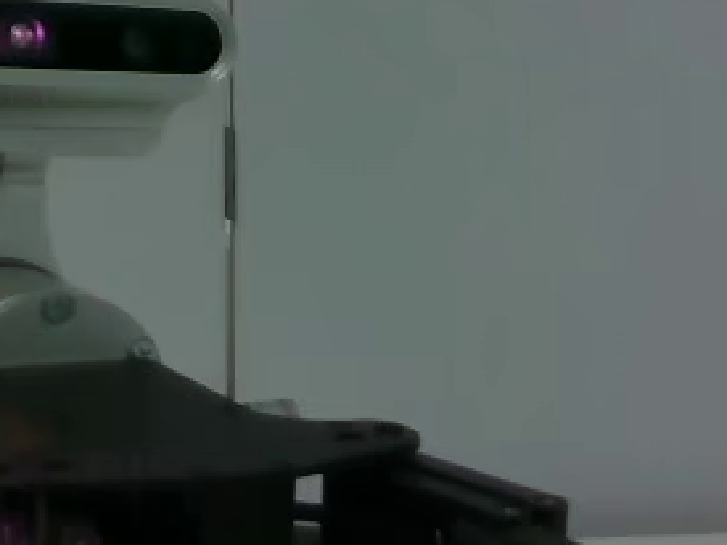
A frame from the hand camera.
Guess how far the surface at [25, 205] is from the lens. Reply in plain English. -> About 42.1 cm.
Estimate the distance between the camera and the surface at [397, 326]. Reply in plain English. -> Roughly 77.2 cm.
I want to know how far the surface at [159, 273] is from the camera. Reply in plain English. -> The depth is 74.6 cm.
